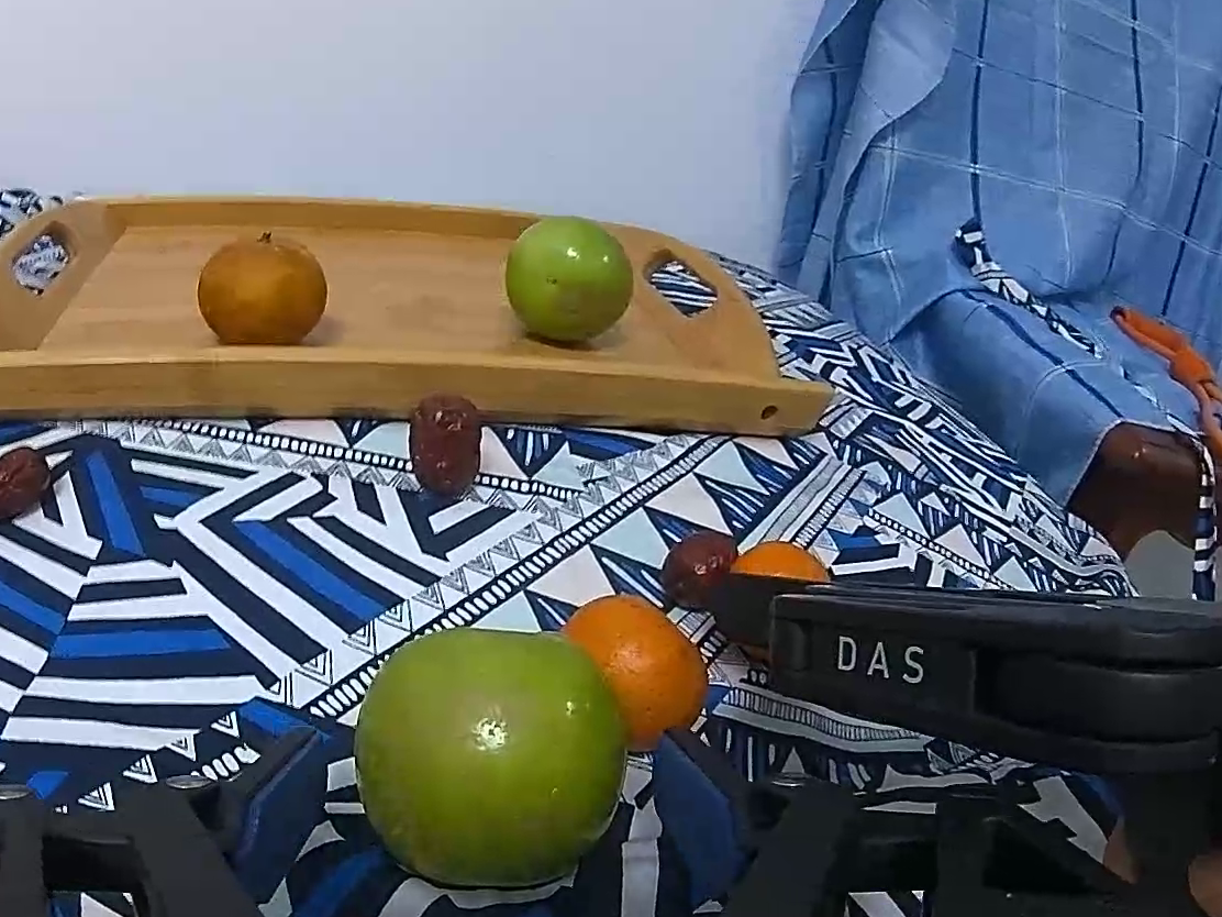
the green apple at [486, 735] - width (centimeters) = 4.9
spatial distance the wooden tray at [419, 318] to the blue checked cloth at [1035, 50] (centimeters) = 71.1
the wooden tray at [419, 318] distance from lens (centimeters) = 37.3
depth order the brown round fruit at [259, 288] vs the green apple at [486, 735] - farther = brown round fruit
